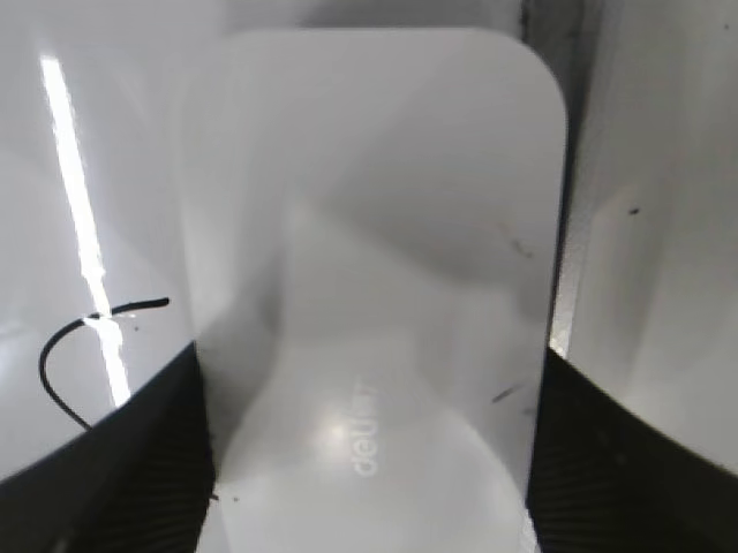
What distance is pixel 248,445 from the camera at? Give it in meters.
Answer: Roughly 0.104 m from the viewpoint.
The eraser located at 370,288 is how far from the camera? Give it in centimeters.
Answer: It's 9.1 cm away.
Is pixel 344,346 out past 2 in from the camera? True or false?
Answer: True
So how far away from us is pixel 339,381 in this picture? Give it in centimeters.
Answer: About 9.7 cm from the camera.
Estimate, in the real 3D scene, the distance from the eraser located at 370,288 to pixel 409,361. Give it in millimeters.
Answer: Estimated: 15 mm.
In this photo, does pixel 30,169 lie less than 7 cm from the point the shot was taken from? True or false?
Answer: False
